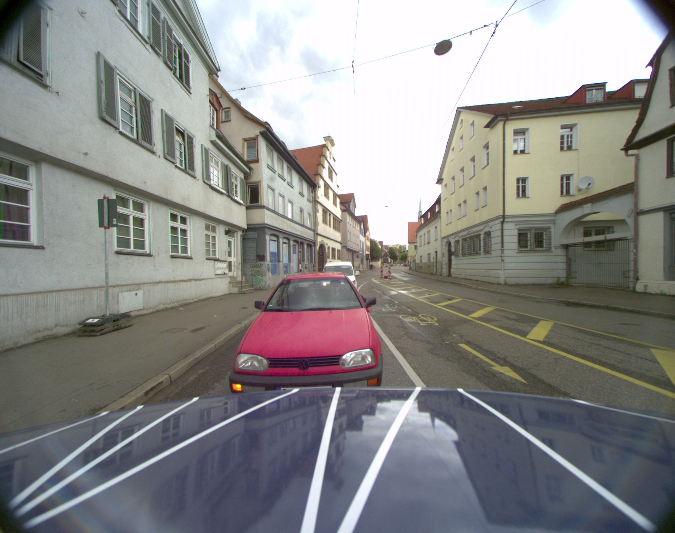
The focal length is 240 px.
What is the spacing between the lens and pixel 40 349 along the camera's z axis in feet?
14.7

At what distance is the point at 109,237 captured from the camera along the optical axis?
5910mm

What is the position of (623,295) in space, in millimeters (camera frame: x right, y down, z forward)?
(12654, 1175, 10533)

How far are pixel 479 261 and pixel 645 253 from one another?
8.55 metres

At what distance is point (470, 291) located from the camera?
1419 cm

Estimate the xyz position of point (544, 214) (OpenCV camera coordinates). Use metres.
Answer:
(13.08, -3.48, 15.04)

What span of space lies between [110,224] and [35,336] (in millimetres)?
2440

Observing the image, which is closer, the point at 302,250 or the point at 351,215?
the point at 302,250

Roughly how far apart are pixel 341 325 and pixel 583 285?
19.5 m

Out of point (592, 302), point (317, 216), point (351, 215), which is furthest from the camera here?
point (351, 215)

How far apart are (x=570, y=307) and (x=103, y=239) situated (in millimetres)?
15052

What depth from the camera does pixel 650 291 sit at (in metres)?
9.99

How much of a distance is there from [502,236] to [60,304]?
19.8 m

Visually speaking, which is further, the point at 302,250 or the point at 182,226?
the point at 302,250

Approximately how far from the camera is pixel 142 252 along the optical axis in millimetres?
7088

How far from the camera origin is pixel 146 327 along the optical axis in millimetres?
6131

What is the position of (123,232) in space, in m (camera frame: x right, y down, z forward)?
(-5.79, -0.99, 6.36)

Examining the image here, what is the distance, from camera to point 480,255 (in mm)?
18432

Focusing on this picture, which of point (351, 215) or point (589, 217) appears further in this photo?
point (351, 215)

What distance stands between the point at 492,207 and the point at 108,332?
20026 mm

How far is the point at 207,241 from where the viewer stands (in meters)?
10.5

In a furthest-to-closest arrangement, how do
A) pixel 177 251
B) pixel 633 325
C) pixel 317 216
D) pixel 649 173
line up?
pixel 317 216 > pixel 649 173 > pixel 177 251 > pixel 633 325

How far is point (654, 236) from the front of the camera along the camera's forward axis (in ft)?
32.6
